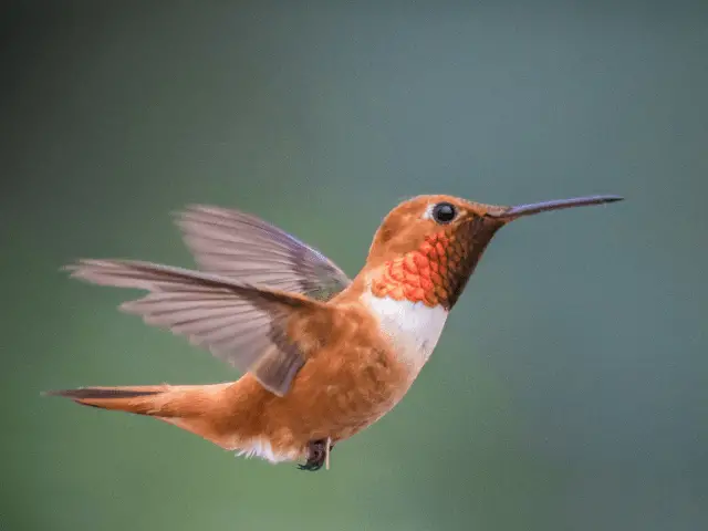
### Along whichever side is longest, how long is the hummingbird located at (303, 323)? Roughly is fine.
About 8 cm

